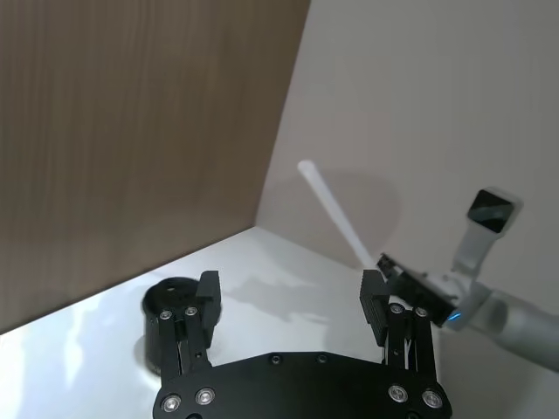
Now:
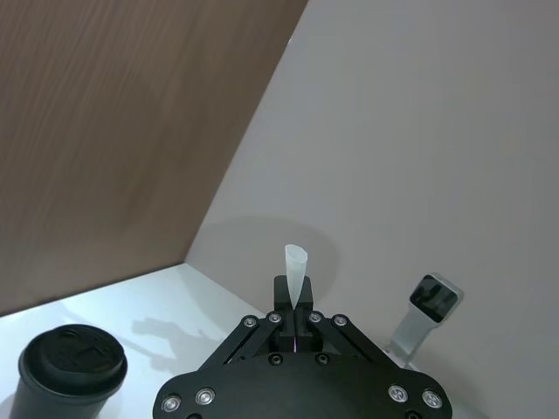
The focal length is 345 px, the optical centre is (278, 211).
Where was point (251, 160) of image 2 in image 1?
[299, 117]
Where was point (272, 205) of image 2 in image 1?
[326, 157]
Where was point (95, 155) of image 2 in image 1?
[161, 139]
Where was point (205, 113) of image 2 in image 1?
[247, 81]
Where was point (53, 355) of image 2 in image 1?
[164, 299]
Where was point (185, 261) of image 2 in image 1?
[255, 224]
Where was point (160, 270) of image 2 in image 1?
[235, 234]
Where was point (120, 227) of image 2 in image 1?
[193, 200]
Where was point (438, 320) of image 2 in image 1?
[499, 230]
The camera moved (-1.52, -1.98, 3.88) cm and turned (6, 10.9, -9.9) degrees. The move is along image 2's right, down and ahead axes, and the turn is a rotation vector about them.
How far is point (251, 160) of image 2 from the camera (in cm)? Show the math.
In image 1: (299, 117)
Lens distortion: small
With the camera's turn undone = (299, 117) rotated by (-6, -10.9, 9.9) degrees = (246, 154)
Disparity in y = 154 - 160 = -6 px, too small to triangulate
Depth by eye ~ 80.7 cm
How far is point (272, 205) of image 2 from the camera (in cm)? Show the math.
In image 1: (326, 157)
Lens distortion: small
With the camera's turn undone = (326, 157) rotated by (-6, -10.9, 9.9) degrees = (265, 197)
Disparity in y = 197 - 205 = -8 px, too small to triangulate
Depth by eye ~ 80.6 cm
